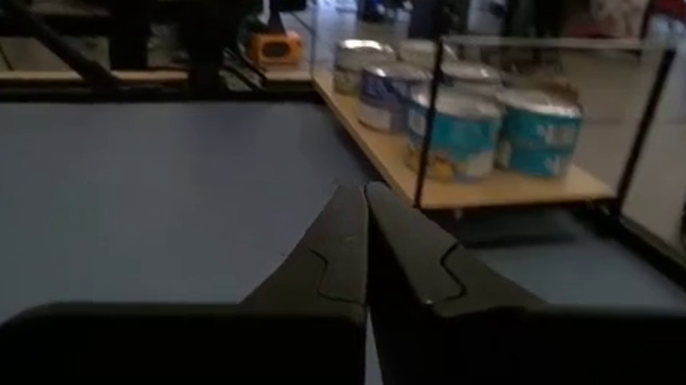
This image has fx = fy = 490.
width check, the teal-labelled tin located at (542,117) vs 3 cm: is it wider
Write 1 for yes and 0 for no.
1
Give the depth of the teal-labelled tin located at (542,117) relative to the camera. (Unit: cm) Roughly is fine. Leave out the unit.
43
